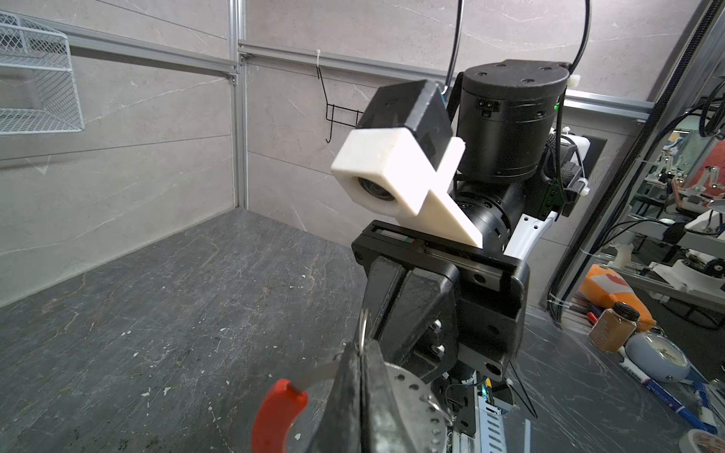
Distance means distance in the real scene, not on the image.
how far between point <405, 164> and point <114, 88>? About 28.5 inches
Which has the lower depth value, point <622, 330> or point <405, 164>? Point <405, 164>
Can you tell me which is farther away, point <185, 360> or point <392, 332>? Point <185, 360>
